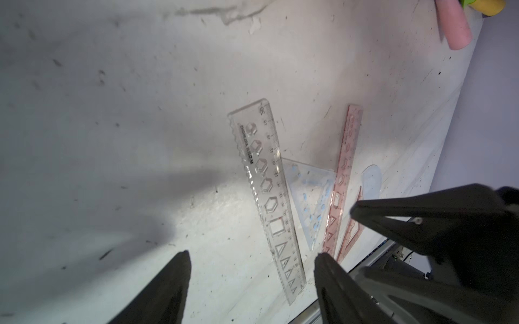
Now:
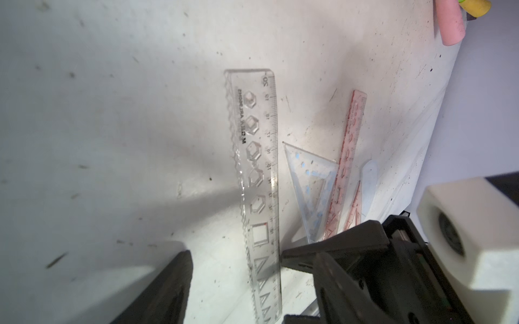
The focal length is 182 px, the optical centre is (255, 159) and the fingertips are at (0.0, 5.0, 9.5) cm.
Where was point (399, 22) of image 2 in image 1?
[397, 36]
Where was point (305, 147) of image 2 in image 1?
[302, 159]
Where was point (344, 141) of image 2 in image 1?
[341, 151]
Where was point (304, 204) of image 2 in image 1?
[302, 210]
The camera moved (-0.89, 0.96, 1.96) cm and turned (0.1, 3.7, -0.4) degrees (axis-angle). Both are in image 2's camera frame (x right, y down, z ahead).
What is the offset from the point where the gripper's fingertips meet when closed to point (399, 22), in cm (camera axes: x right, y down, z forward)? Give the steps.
In image 1: (397, 36)
Lens distortion: small
With the camera's turn undone = (397, 36) rotated by (-0.1, -3.7, 0.4) degrees = (380, 43)
Parallax in y = 43 - 22 = 21 px
Pixels from centre = 43 - 159 = -116 px
Depth = (focal length * move down - pixels from centre * move ahead) / parallax = (182 * 0.96 - (-116) * 1.96) / 21 = (174.72 - (-227.36)) / 21 = 402.08 / 21 = 19.1 cm
Right of the camera ~ 15.2 cm
Down from the camera ~ -13.5 cm
Offset = (right, down, depth) - fingertips = (15.2, -13.5, 19.1) - (0.0, 5.0, 9.5) = (15.2, -18.5, 9.6) cm
Between the fingers? no
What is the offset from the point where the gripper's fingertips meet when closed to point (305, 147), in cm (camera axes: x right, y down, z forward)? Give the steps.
In image 1: (302, 159)
Lens distortion: small, but non-square pixels can throw off triangulation
Estimated depth ~ 14.2 cm
Right of the camera = (x - centre x) * depth / focal length = (305 - 255) * 14.2 / 182 = 3.9 cm
Down from the camera = (y - centre y) * depth / focal length = (147 - 159) * 14.2 / 182 = -0.9 cm
Offset = (right, down, depth) - fingertips = (3.9, -0.9, 14.2) - (0.0, 5.0, 9.5) = (3.9, -5.9, 4.7) cm
Between the fingers? no
